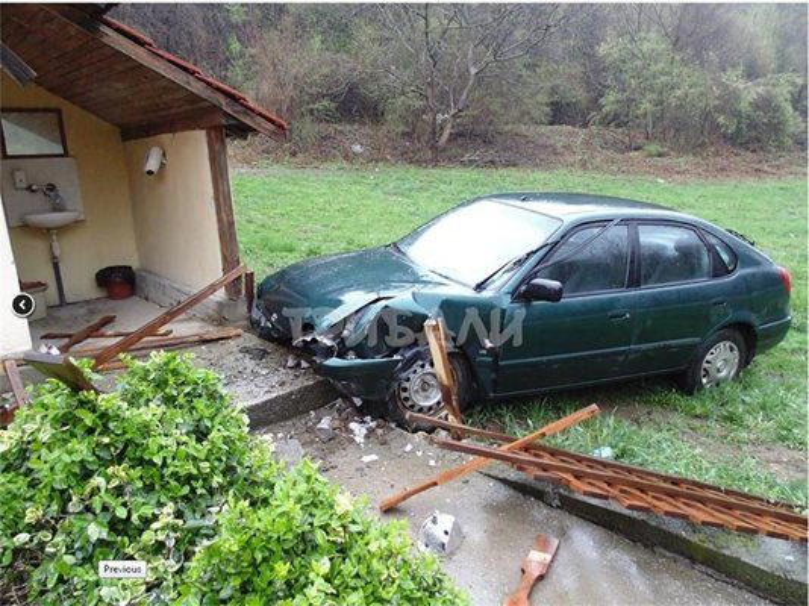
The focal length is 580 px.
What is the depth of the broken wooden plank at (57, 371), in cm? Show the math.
Opposite edges: (25, 352), (98, 391)
Real size ≈ 30.8 cm
Apparent size = √((98 - 25)² + (391 - 352)²) = 83 px
Depth = focal length · real size / apparent size = 580 · 30.8 / 83 = 215.2 cm
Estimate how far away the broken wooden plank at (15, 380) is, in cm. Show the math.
Opposite edges: (6, 359), (24, 404)
Real size ≈ 27.1 cm
Apparent size = √((24 - 6)² + (404 - 359)²) = 48 px
Depth = focal length · real size / apparent size = 580 · 27.1 / 48 = 327.5 cm
